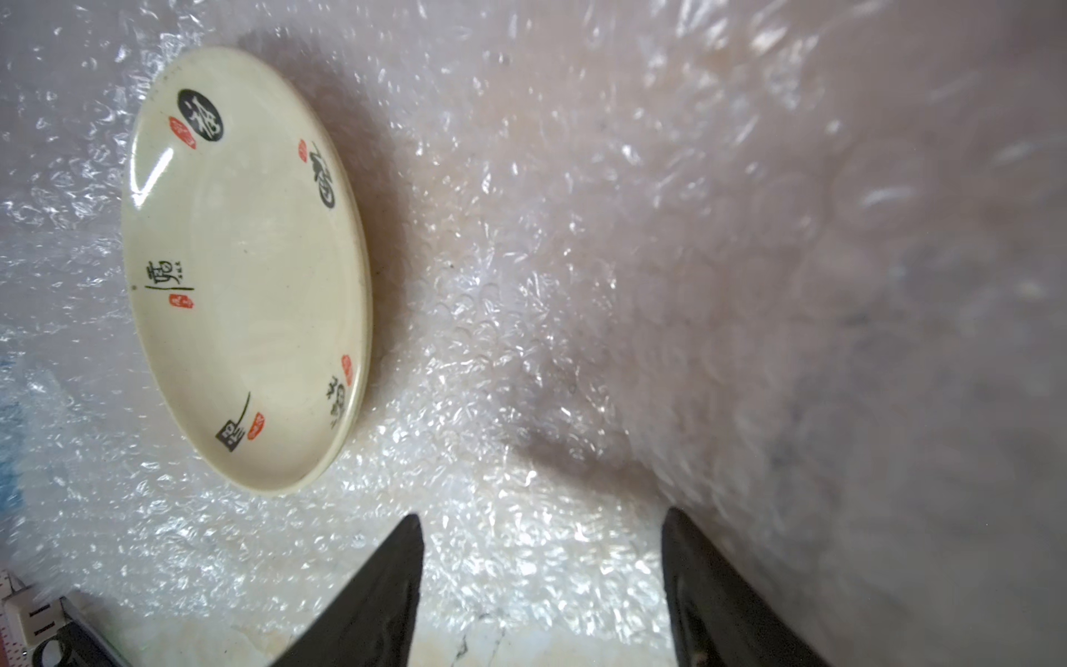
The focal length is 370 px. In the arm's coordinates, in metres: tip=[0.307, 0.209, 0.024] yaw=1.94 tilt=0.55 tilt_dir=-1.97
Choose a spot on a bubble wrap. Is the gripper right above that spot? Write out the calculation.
Bubble wrap: at (548, 347)
Where the gripper would land: (562, 505)
Gap right in the picture ~ -0.004 m
Gap up in the picture ~ 0.045 m
Picture right, in the arm's axes = (cos(yaw), sin(yaw)) = (cos(1.94), sin(1.94)) = (-0.361, 0.933)
Picture up, in the arm's axes = (-sin(yaw), cos(yaw)) = (-0.933, -0.361)
Move = gap right * picture right + gap up * picture up = -0.004 * (-0.361, 0.933) + 0.045 * (-0.933, -0.361) = (-0.041, -0.020) m
Target = tip + move = (0.307, 0.209) + (-0.041, -0.020) = (0.266, 0.189) m
Length of the move = sqrt((-0.041)**2 + (-0.020)**2) = 0.046 m
Lined up (within 0.02 m)? 0.046 >= 0.02, so no
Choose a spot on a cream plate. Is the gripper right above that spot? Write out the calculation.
Cream plate: at (242, 272)
Where the gripper would land: (562, 505)
Gap right in the picture ~ -0.146 m
Gap up in the picture ~ 0.066 m
Picture right, in the arm's axes = (cos(yaw), sin(yaw)) = (cos(1.94), sin(1.94)) = (-0.361, 0.933)
Picture up, in the arm's axes = (-sin(yaw), cos(yaw)) = (-0.933, -0.361)
Move = gap right * picture right + gap up * picture up = -0.146 * (-0.361, 0.933) + 0.066 * (-0.933, -0.361) = (-0.009, -0.160) m
Target = tip + move = (0.307, 0.209) + (-0.009, -0.160) = (0.298, 0.049) m
Length of the move = sqrt((-0.009)**2 + (-0.160)**2) = 0.160 m
Lined up (within 0.02 m)? 0.160 >= 0.02, so no
